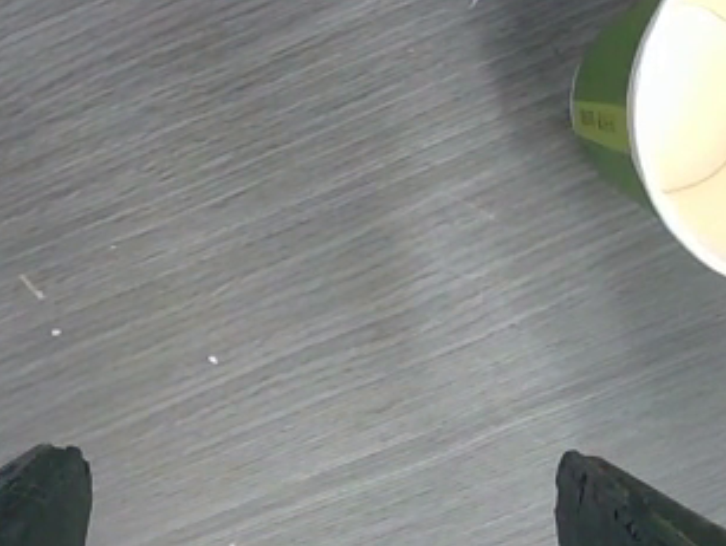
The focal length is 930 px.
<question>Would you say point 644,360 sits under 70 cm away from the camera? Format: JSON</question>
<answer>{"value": true}</answer>
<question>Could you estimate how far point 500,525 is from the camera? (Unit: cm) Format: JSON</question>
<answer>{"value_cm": 34}</answer>
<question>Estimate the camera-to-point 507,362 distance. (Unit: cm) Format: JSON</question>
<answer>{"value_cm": 33}</answer>
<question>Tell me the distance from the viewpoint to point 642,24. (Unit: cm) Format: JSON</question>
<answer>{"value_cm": 22}</answer>
